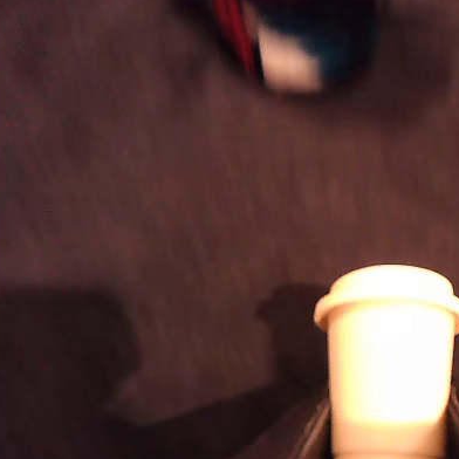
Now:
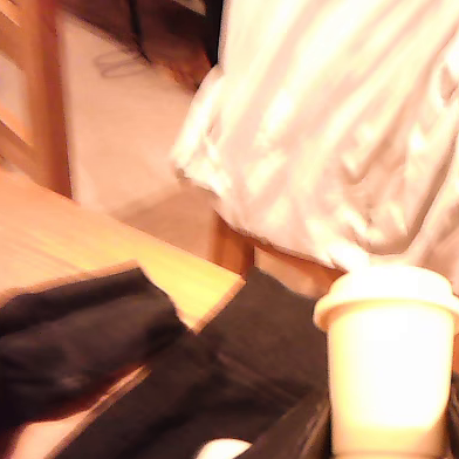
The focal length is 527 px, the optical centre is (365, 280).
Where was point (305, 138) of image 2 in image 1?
out of view
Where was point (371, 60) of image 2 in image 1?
out of view
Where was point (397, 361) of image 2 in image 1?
moved
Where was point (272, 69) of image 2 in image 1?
out of view
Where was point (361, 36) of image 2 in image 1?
out of view
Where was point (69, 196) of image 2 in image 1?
out of view
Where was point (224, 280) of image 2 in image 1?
out of view
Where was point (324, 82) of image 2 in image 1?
out of view
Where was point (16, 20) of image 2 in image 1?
out of view
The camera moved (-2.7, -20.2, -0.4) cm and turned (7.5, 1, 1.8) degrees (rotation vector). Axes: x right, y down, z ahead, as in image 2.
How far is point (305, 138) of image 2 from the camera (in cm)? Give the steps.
Same point in image 1: out of view, so can't triangulate
Estimated depth ≈ 46.5 cm
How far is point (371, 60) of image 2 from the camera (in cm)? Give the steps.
Same point in image 1: out of view, so can't triangulate
Estimated depth ≈ 41.6 cm
